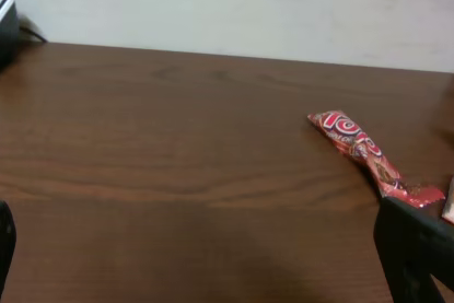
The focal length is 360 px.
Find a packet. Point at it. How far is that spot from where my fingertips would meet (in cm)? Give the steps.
Where the fingertips would meet: pixel (188, 235), depth: about 9.5 cm
Packet: pixel (357, 146), depth: about 38.9 cm
Ahead = object depth - fingertip depth = 38.9 - 9.5 = 29.4 cm
Right of the fingertips: about 18.5 cm
Down from the fingertips: about 1.1 cm
Distance = sqrt(ahead^2 + right^2 + down^2) = sqrt(29.4^2 + 18.5^2 + 1.1^2) = 34.8 cm
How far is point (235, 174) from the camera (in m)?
0.361
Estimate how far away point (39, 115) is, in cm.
41.2
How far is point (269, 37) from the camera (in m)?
0.607
